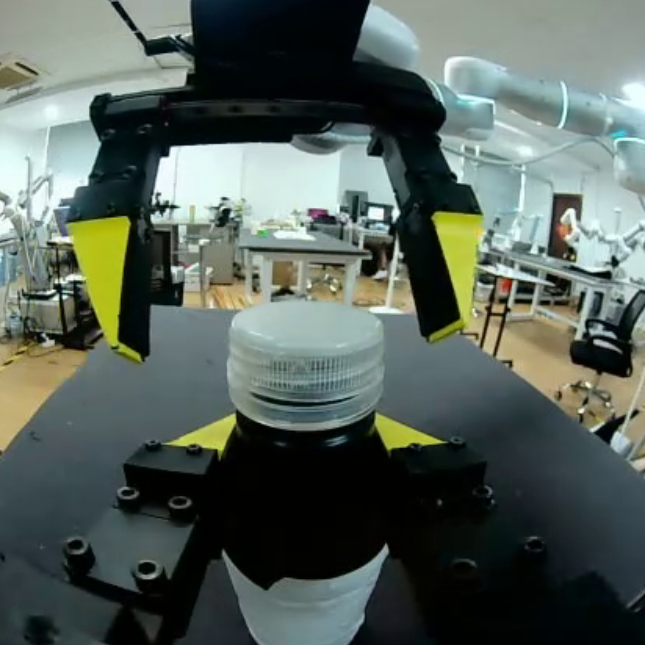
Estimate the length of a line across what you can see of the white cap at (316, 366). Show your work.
True size: about 3.9 cm
Edge pixels: (227, 366), (384, 366)
Size in the image = 384 - 227 = 157 px
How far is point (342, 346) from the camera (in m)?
0.070
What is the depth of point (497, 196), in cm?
411.3
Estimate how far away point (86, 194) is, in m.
0.088
